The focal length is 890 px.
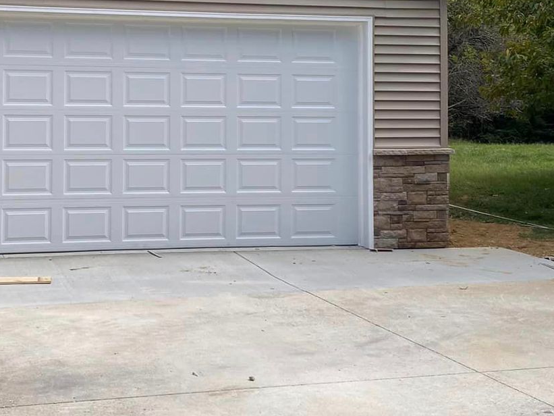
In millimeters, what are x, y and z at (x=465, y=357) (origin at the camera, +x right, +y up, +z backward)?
(1060, -839, -5410)

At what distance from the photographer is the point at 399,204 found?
30.1 ft

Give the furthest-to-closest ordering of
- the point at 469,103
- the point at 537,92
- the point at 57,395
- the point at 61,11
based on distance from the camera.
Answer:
the point at 469,103 → the point at 537,92 → the point at 61,11 → the point at 57,395

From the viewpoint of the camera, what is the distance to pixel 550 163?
20.3 metres

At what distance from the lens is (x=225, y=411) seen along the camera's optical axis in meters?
4.29

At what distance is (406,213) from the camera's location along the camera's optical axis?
363 inches

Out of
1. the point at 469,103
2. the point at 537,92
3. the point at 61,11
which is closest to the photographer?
the point at 61,11

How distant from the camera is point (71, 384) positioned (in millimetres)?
4559

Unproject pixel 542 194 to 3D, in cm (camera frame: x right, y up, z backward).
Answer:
(408, 24, -1463)

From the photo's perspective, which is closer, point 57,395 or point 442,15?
point 57,395

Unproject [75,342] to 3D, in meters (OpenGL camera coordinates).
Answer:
(-1.21, -0.81, -5.36)

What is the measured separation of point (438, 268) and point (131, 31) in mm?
3521

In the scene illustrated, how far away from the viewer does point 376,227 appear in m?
9.09

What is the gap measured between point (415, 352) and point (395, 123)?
397 centimetres

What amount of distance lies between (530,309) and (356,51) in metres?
3.31

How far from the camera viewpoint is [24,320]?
5838 millimetres

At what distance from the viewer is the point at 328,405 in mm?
4437

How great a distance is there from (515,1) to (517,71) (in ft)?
5.82

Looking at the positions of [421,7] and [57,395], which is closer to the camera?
[57,395]

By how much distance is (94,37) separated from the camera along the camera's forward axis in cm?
803

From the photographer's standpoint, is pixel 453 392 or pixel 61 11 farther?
pixel 61 11

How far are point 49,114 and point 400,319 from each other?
368 cm

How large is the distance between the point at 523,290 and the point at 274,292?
6.48 ft
